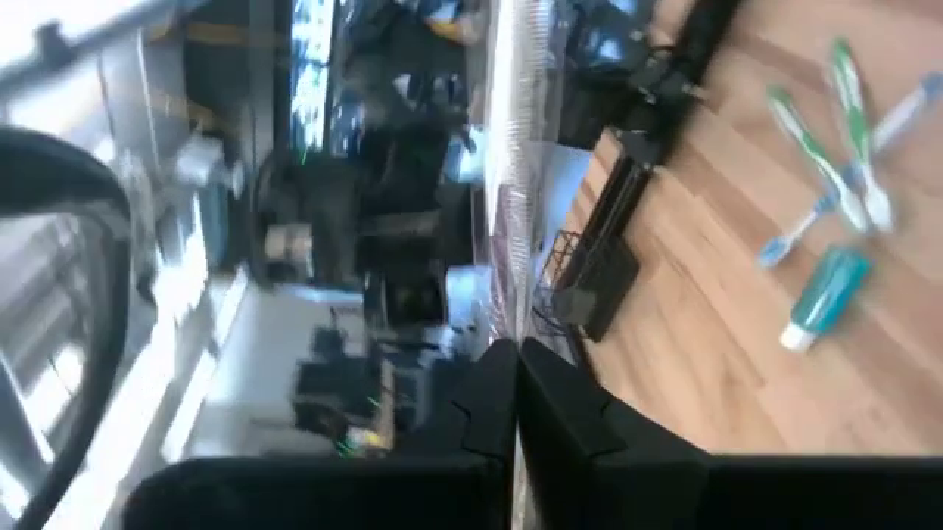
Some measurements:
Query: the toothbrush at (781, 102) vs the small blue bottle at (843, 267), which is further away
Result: toothbrush
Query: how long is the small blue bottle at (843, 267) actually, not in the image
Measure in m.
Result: 0.093
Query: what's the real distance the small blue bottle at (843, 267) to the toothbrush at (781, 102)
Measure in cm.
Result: 19.0
